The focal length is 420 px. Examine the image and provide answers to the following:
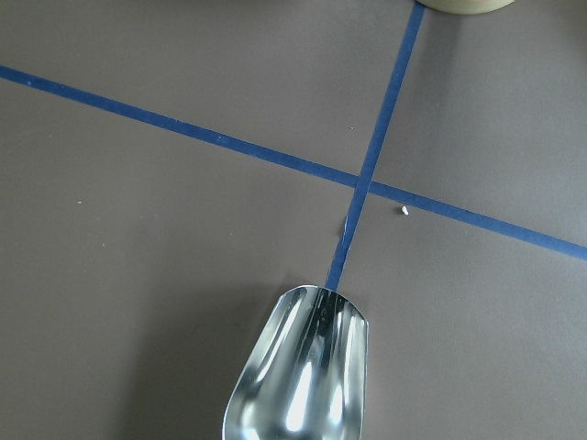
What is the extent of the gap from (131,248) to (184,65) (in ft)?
0.51

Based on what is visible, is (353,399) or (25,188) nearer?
(353,399)

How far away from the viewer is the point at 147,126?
0.35m

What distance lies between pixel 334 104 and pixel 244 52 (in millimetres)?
86

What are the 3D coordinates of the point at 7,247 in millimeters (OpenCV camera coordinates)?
(-232, 24, 342)

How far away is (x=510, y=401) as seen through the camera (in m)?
0.33

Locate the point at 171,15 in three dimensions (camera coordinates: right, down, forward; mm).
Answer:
(-102, -169, 351)

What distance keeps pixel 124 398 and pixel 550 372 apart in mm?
339

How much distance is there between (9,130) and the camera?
34.7 centimetres

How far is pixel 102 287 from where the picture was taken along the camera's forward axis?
13.40 inches

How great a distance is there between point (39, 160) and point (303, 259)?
0.753 ft

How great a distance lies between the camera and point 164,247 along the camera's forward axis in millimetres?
342

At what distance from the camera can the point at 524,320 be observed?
337 mm

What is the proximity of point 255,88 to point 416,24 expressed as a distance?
0.14m

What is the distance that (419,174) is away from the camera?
1.127 ft

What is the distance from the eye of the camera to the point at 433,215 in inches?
13.45

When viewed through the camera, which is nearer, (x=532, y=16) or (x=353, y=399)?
(x=353, y=399)

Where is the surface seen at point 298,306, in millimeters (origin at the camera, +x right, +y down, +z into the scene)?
(3, 67, 324)

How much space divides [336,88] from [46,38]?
0.24 metres

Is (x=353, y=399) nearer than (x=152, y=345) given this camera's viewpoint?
Yes

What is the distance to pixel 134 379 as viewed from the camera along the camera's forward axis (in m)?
0.34
